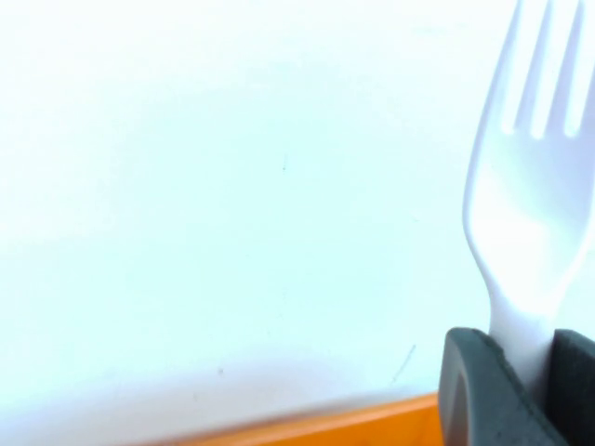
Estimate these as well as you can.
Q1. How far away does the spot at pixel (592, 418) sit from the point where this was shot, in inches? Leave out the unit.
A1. 3.7

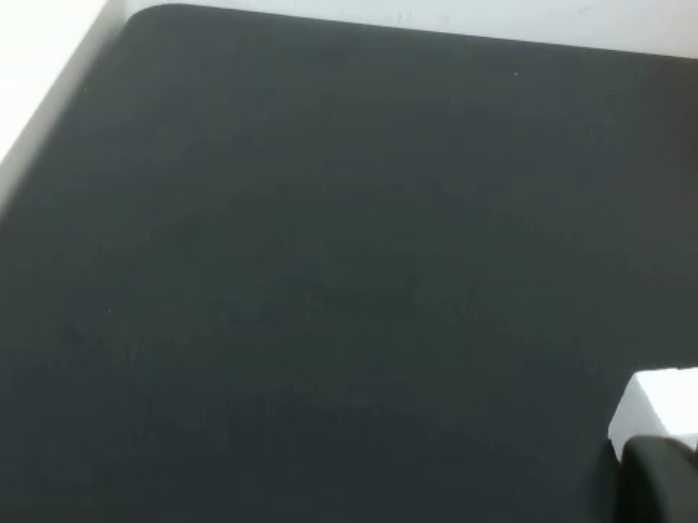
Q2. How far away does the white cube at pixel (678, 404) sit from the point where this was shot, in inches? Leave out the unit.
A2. 11.4

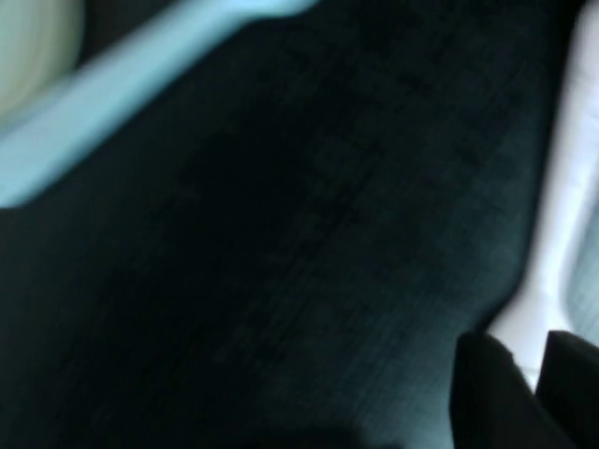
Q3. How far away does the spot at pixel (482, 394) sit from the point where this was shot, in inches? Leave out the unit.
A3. 3.4

